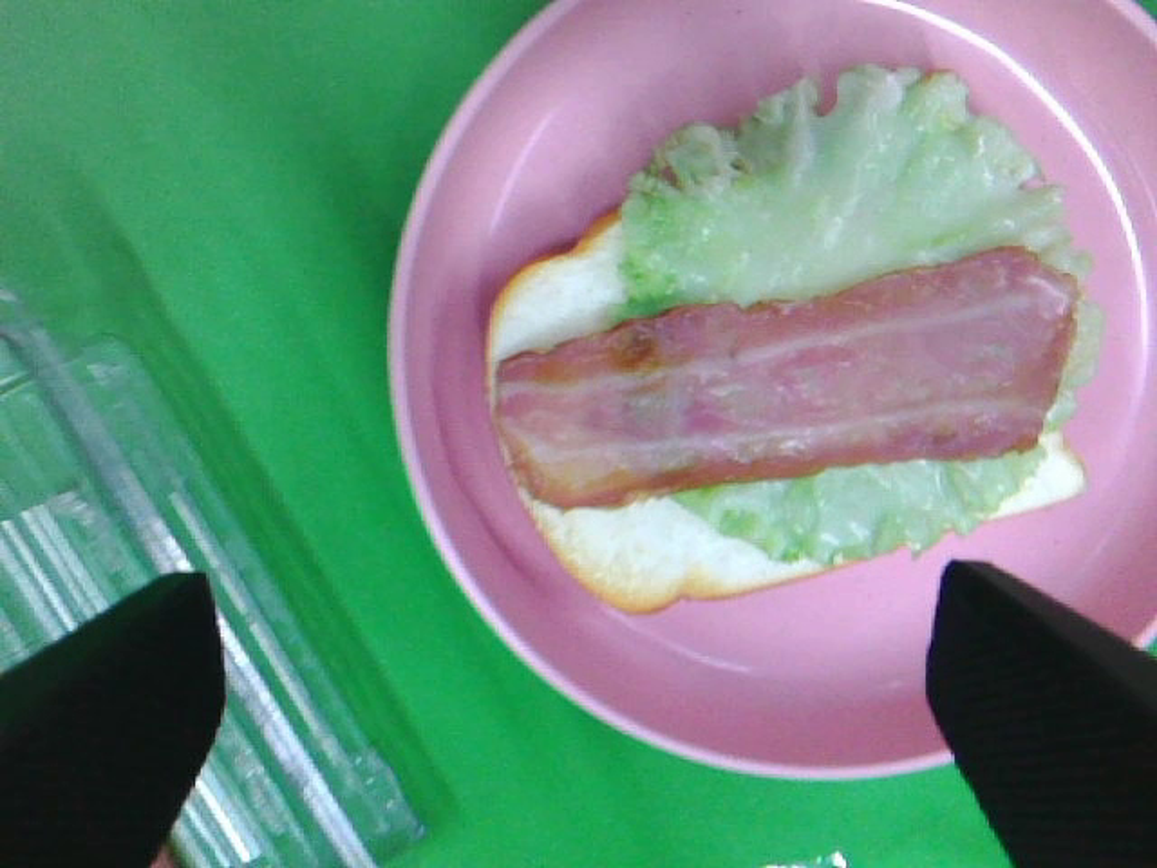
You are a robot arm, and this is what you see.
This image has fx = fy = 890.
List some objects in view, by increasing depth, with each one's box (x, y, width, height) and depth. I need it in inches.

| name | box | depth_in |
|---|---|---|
| green lettuce leaf | [620, 65, 481, 499] | 8.3 |
| bacon slice | [495, 248, 582, 260] | 8.3 |
| bread slice | [486, 213, 599, 398] | 9.0 |
| pink plate | [389, 0, 768, 778] | 9.7 |
| clear plastic container | [0, 289, 423, 579] | 10.0 |

